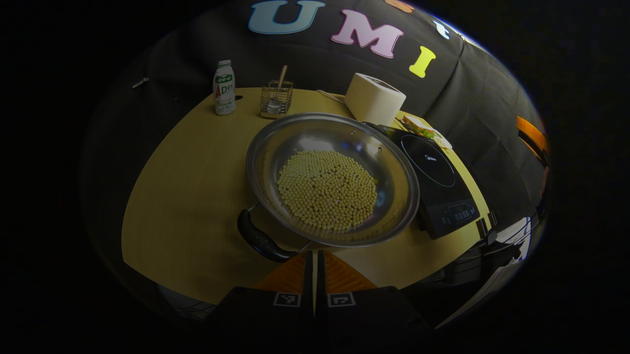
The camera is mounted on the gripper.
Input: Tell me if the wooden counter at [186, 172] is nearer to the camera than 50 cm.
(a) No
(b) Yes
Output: b
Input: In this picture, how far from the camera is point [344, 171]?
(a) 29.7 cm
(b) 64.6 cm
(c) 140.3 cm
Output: a
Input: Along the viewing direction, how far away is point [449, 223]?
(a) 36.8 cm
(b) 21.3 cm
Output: b
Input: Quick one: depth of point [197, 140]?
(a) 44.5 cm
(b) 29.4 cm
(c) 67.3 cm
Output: b
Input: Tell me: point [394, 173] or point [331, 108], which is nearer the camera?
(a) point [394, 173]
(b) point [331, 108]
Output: a
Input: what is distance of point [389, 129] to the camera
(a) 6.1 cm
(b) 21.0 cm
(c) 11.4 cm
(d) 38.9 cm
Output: d
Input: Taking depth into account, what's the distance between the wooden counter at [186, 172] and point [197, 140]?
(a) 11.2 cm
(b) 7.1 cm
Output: a
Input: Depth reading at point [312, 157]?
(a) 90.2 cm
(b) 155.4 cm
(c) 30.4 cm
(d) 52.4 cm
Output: c
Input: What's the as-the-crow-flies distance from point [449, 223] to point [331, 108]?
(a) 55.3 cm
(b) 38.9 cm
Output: a
